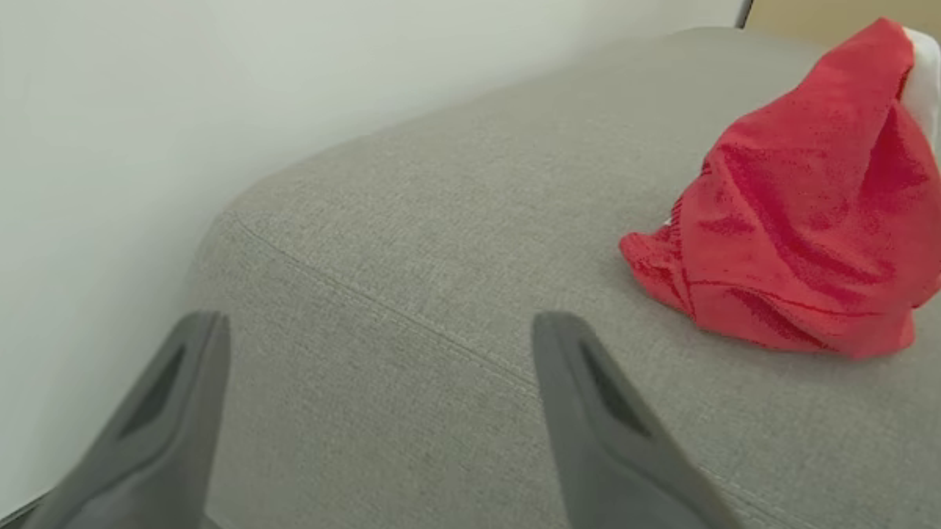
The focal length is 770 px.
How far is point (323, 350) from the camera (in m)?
0.42
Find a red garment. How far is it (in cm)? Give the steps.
Location: (795, 258)
Endpoints: (699, 324), (932, 151)
Apparent size = sqrt((932 - 699)^2 + (324 - 151)^2) = 290 px
Actual size: about 12.8 cm
Distance from the camera = focal length * actual size / apparent size = 770 * 12.8 / 290 = 34.0 cm
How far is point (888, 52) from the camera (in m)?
0.35
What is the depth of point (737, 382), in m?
0.36
